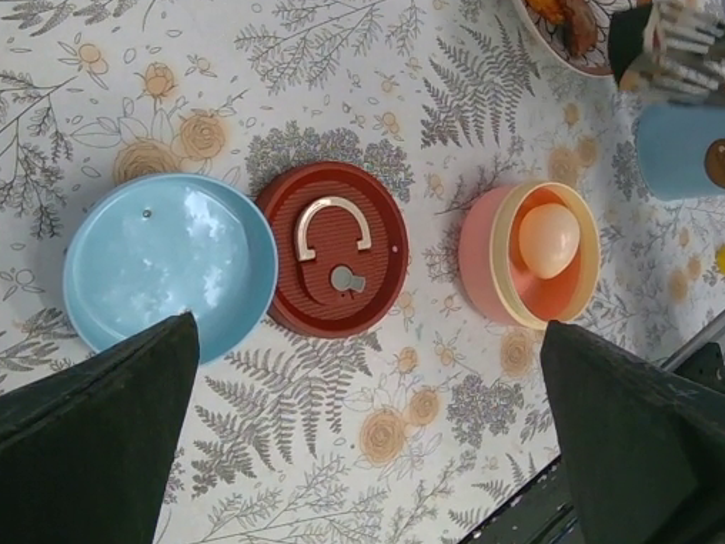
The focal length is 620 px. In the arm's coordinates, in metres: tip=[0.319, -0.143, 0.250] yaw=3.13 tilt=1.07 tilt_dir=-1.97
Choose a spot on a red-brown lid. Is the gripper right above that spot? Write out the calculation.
Red-brown lid: pixel (327, 203)
Where the gripper would land: (132, 318)
Gap right in the image ≈ 0.113 m
Gap up in the image ≈ 0.074 m
Image right, in the arm's axes = (cos(yaw), sin(yaw)) = (cos(3.13), sin(3.13)) = (-1.000, 0.012)
Image up, in the arm's axes = (-sin(yaw), cos(yaw)) = (-0.012, -1.000)
Move = gap right × image right + gap up × image up = 0.113 × (-1.000, 0.012) + 0.074 × (-0.012, -1.000) = (-0.114, -0.073) m
New position = tip + move = (0.319, -0.143) + (-0.114, -0.073) = (0.205, -0.216) m
Length of the move = √((-0.114)² + (-0.073)²) = 0.135 m
Lined up (within 0.02 m)? 0.135 ≥ 0.02, so no
